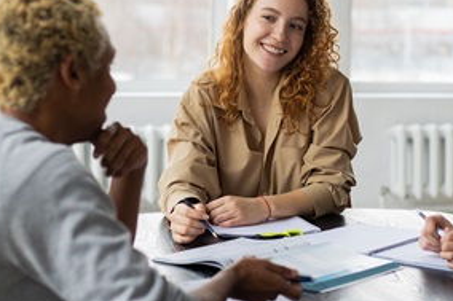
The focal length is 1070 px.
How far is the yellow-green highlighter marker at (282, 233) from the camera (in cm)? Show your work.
Edge pixels: (253, 237), (304, 231)
Physical size across the view: about 10.2 cm
Size in pixels = sqrt((304 - 253)^2 + (237 - 231)^2) = 51 px
Depth = focal length * physical size / size in pixels = 1070 * 10.2 / 51 = 214.0 cm
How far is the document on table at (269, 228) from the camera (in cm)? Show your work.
Edge pixels: (209, 232), (315, 225)
Physical size across the view: about 22.1 cm
Size in pixels = sqrt((315 - 209)^2 + (232 - 225)^2) = 106 px
Depth = focal length * physical size / size in pixels = 1070 * 22.1 / 106 = 223.1 cm
